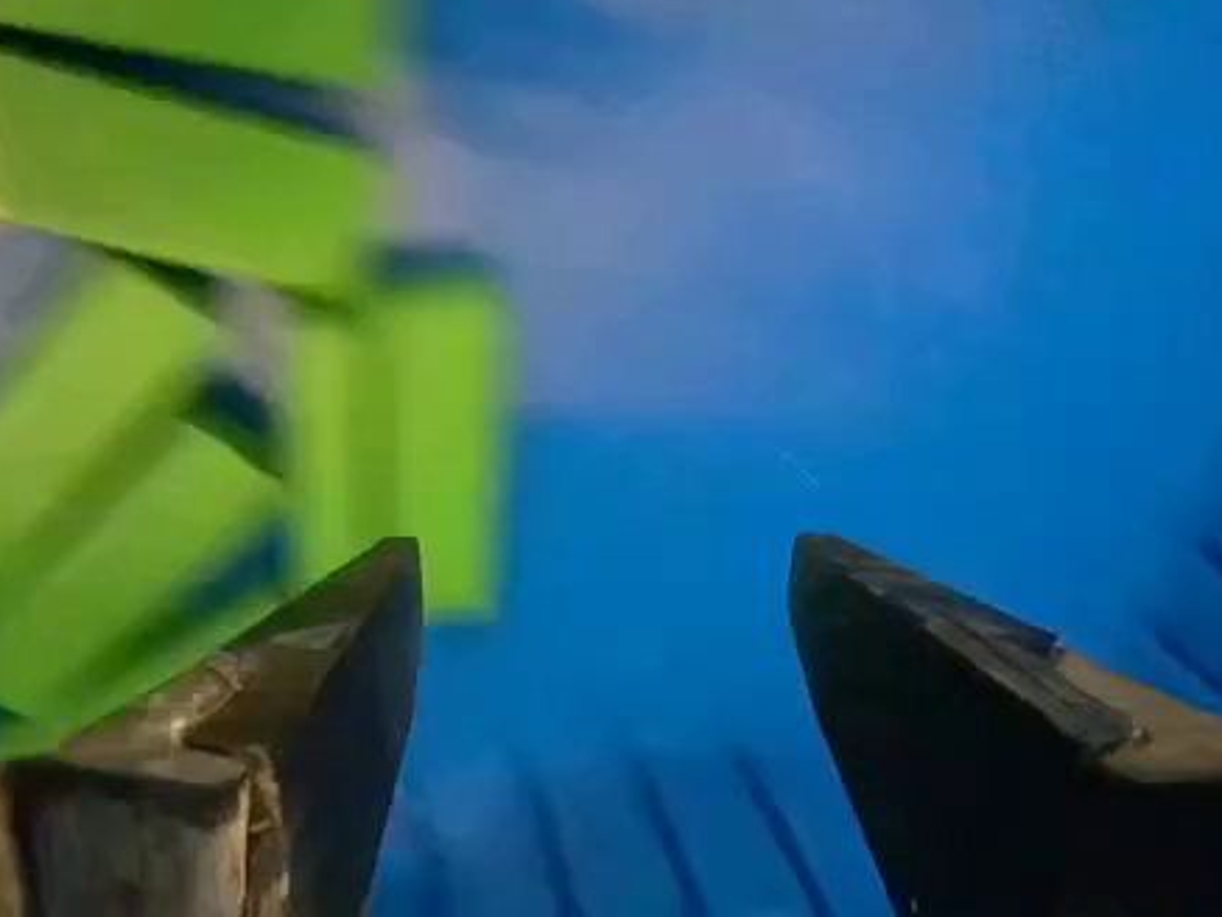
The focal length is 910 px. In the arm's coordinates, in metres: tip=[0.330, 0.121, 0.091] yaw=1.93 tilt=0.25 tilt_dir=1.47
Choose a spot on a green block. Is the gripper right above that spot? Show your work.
Green block: pixel (96, 381)
Where the gripper would land: (509, 365)
Error right in the image ≈ -0.072 m
Error up in the image ≈ 0.004 m
Image right, in the arm's axes = (cos(yaw), sin(yaw)) = (cos(1.93), sin(1.93)) = (-0.352, 0.936)
Image up, in the arm's axes = (-sin(yaw), cos(yaw)) = (-0.936, -0.352)
Move = error right · image right + error up · image up = -0.072 · (-0.352, 0.936) + 0.004 · (-0.936, -0.352) = (0.022, -0.069) m
Target = tip + move = (0.330, 0.121) + (0.022, -0.069) = (0.352, 0.052) m
Distance to move = √(0.022² + (-0.069)²) = 0.072 m
Lined up (within 0.02 m)? 0.072 ≥ 0.02, so no
